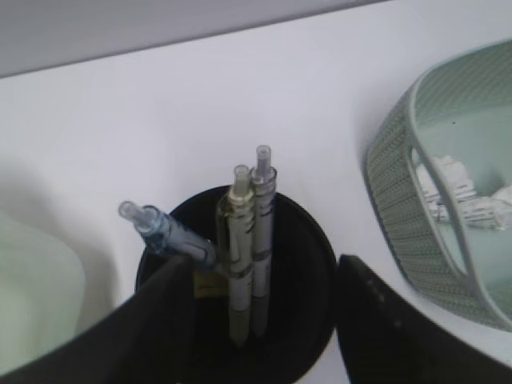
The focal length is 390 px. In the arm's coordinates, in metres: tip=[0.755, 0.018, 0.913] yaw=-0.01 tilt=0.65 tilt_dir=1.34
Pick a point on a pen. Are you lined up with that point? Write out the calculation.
Pen: at (164, 235)
Spot straight below the gripper: (239, 289)
Error right in the picture ≈ -0.032 m
Error up in the picture ≈ 0.019 m
Picture right, in the arm's axes = (cos(yaw), sin(yaw)) = (cos(-0.01), sin(-0.01)) = (1.000, -0.010)
Picture up, in the arm's axes = (-sin(yaw), cos(yaw)) = (0.010, 1.000)
Move = error right × picture right + error up × picture up = -0.032 × (1.000, -0.010) + 0.019 × (0.010, 1.000) = (-0.032, 0.019) m
Goal = tip + move = (0.755, 0.018) + (-0.032, 0.019) = (0.723, 0.037) m
Length of the move = √((-0.032)² + 0.019²) = 0.037 m
Lined up (within 0.02 m)? 0.037 ≥ 0.02, so no
